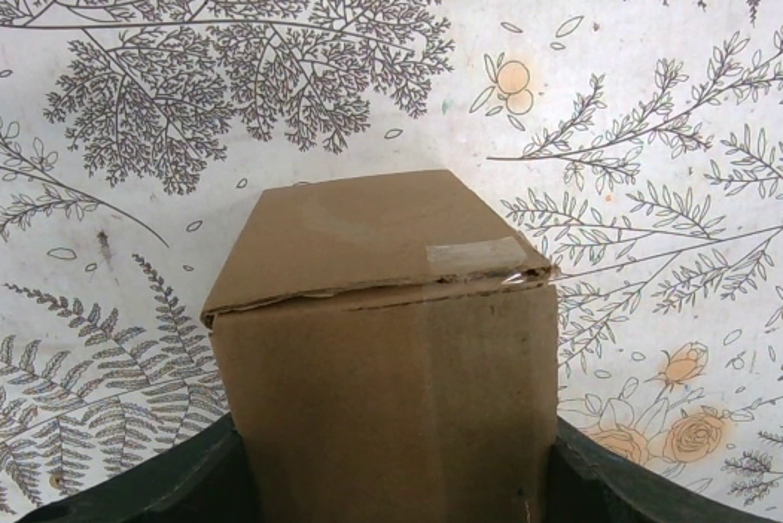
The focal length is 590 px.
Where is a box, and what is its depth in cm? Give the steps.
Pixel: (389, 407)
Edges: (238, 430), (555, 430)
Size in the image = 555 - 238 = 317 px
Real size ~ 6.1 cm
Distance from the camera = focal length * real size / size in the image = 590 * 6.1 / 317 = 11.4 cm
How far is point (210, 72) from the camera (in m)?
0.170
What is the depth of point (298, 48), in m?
0.170
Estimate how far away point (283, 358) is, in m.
0.103
